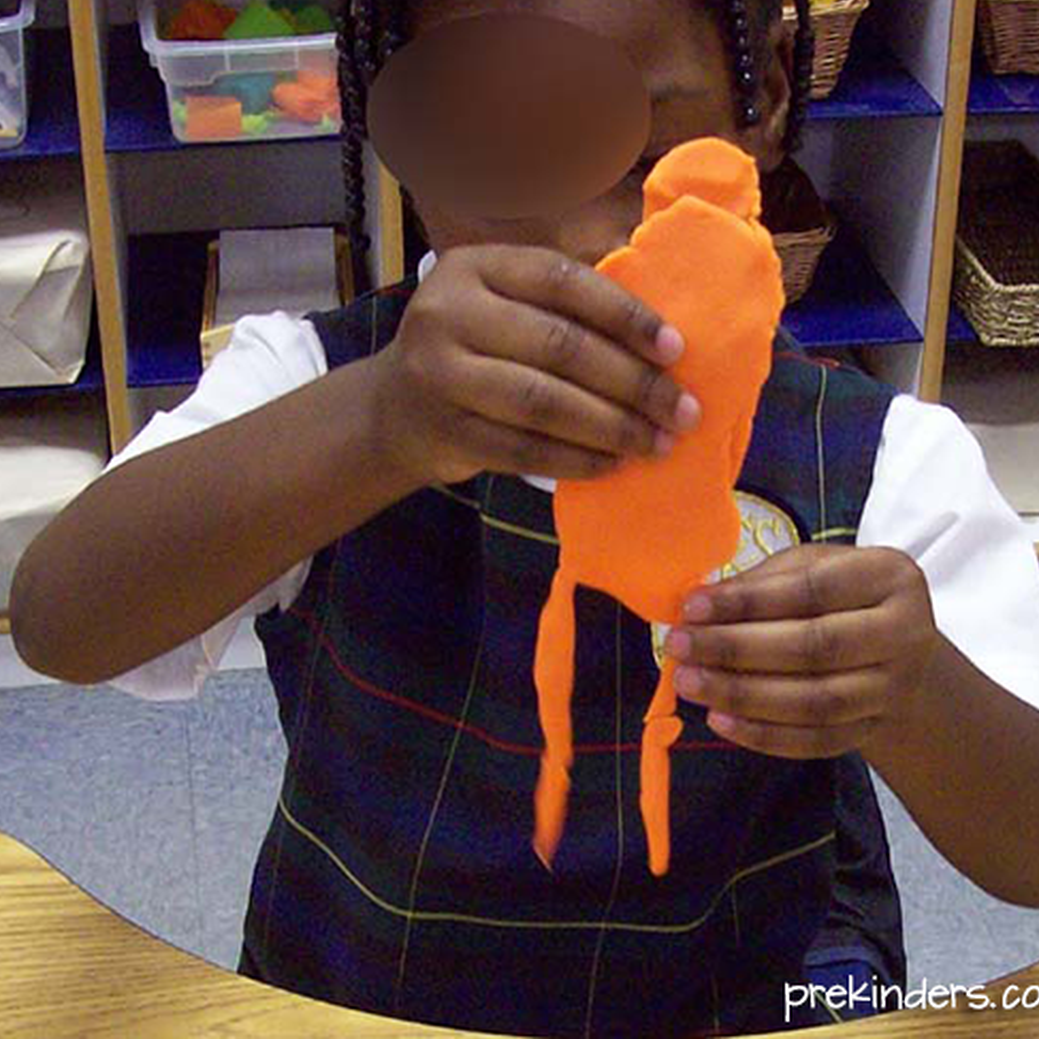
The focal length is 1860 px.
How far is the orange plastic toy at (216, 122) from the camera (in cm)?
183.4
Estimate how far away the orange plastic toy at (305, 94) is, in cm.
184.2
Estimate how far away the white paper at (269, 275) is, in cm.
203.3
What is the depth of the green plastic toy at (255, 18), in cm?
184.3
